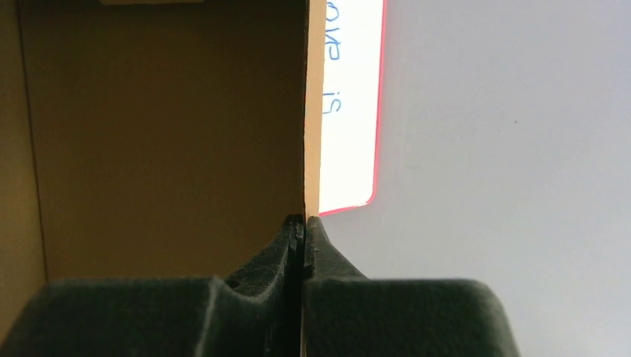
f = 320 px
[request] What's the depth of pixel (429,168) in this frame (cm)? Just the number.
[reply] 59.9
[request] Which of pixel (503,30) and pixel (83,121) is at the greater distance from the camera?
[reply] pixel (503,30)
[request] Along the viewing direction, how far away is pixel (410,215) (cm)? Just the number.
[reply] 62.6
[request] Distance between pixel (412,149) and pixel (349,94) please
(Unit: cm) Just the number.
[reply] 16.3
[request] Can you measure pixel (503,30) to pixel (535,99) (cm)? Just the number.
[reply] 12.7
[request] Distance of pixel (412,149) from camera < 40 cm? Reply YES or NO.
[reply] NO.
